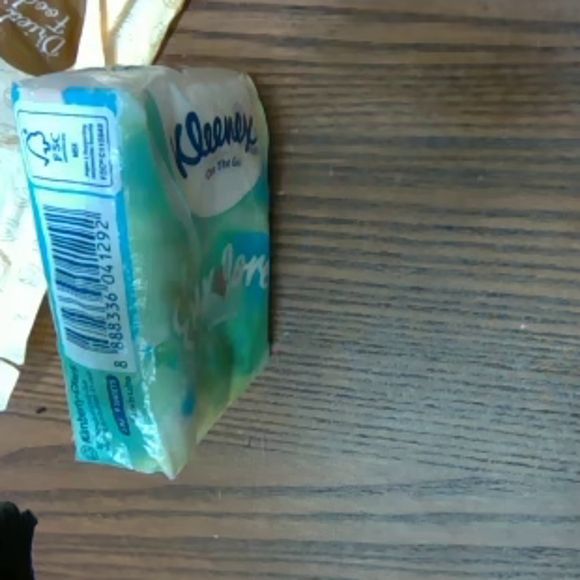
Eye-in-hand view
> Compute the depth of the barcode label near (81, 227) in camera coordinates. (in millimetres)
approximately 99 mm
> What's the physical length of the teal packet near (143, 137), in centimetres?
approximately 7.2 cm
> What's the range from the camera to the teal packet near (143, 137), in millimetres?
approximately 93 mm
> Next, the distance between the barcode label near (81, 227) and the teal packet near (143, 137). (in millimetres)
approximately 19 mm
